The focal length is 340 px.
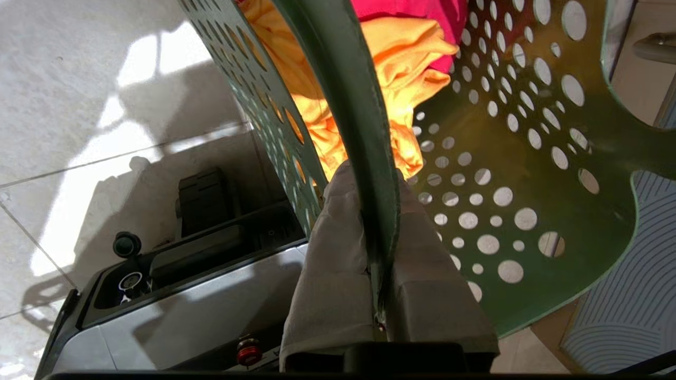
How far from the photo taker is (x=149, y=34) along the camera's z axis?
43.2 cm

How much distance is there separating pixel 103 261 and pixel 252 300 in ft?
1.202

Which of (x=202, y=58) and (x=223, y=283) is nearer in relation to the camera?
(x=223, y=283)

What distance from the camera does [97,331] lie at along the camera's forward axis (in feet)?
0.993

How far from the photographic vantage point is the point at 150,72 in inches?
17.74

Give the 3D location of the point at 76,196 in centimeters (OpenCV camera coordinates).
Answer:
(-37.7, 0.5, 49.1)

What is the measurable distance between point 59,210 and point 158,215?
12.9 cm

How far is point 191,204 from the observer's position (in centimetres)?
43.7

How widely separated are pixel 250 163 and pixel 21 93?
0.950ft

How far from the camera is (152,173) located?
1.685 feet

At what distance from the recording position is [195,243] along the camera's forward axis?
352 millimetres

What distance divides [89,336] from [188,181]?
219 millimetres

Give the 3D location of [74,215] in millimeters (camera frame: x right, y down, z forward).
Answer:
(-391, 34, 505)

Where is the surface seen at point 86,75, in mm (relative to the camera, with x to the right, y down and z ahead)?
(-314, -148, 426)

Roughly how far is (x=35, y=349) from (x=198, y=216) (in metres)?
0.473

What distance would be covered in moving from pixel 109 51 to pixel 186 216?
0.747 ft

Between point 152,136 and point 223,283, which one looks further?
point 152,136

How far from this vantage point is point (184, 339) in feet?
1.121

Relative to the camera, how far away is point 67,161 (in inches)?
18.05

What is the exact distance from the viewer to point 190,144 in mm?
513

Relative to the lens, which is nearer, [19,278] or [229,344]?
[229,344]
